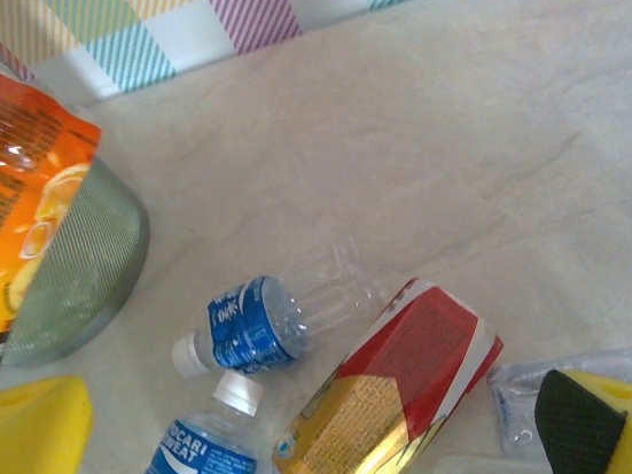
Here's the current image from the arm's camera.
(1) So how far away from us is the crushed red-and-gold bottle at [387, 390] in this picture? (in inches) Roughly is fine. Number only.
Solution: 10
(2) From the camera's point of view, is pixel [146, 393] more than 34 inches away? Reply YES or NO.
Solution: NO
(3) Depth ordering question: pixel [243, 116] in front of pixel [450, 140] relative to the camera? Reply YES or NO.
Solution: NO
(4) From where this photo was taken, how far away is pixel [185, 24]? (in inches) Roughly is fine. Number only.
Solution: 21
(5) Say which is more distant from the camera: pixel [200, 320] or pixel [121, 126].
Solution: pixel [121, 126]
